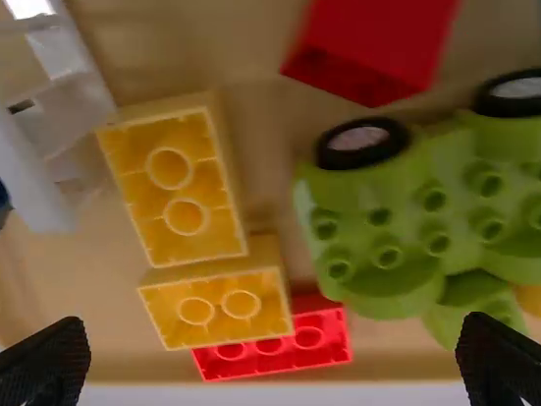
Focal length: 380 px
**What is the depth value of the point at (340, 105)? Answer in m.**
About 0.126 m.

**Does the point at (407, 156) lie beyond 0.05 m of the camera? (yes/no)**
Yes.

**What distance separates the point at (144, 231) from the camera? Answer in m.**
About 0.125 m.

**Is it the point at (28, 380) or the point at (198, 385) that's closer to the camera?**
The point at (28, 380).

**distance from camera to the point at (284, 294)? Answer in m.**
About 0.136 m.

